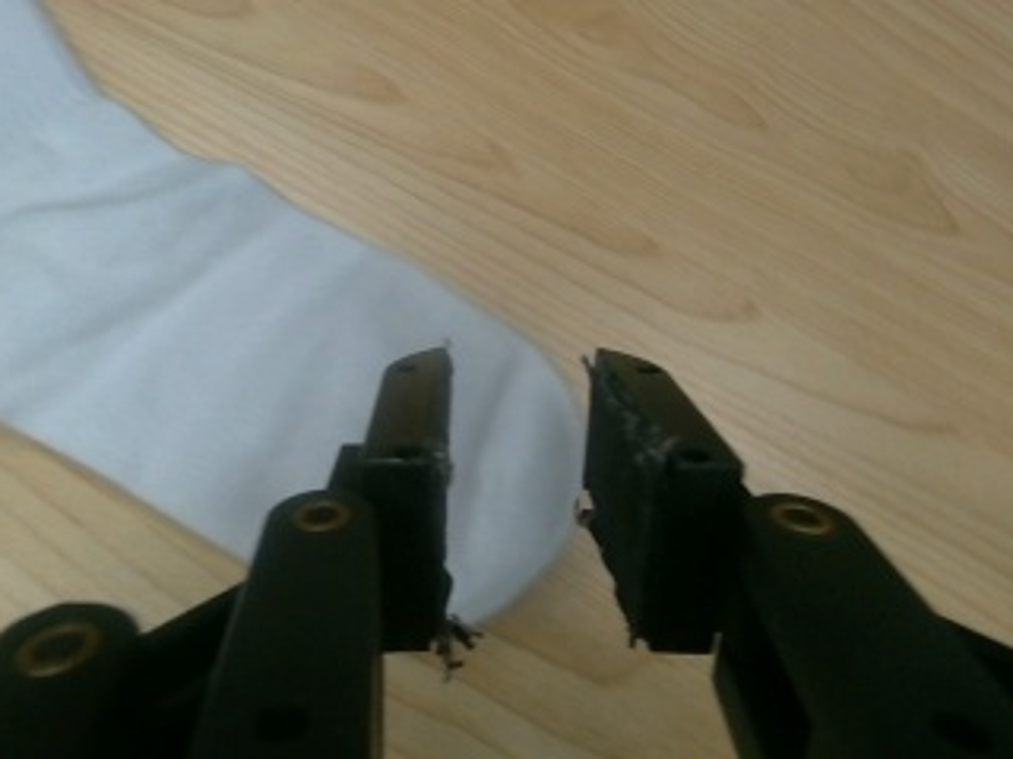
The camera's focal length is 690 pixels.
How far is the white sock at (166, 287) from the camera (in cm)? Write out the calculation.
Physical size ≈ 8.3 cm
Edge pixels: (80, 459), (228, 165)
Apparent size = √((228 - 80)² + (459 - 165)²) = 329 px
Depth = focal length · physical size / apparent size = 690 · 8.3 / 329 = 17.4 cm
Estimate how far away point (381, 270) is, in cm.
18.1
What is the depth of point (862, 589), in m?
0.060
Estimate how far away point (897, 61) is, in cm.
22.4
